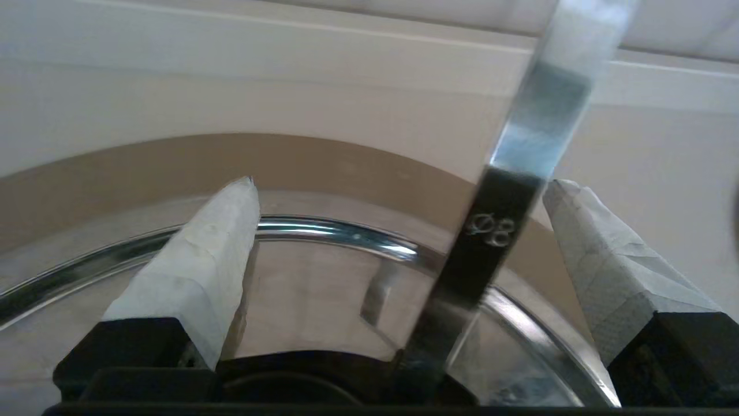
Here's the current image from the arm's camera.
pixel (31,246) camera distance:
0.123 m
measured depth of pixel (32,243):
0.123 m
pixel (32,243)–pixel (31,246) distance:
0.001 m
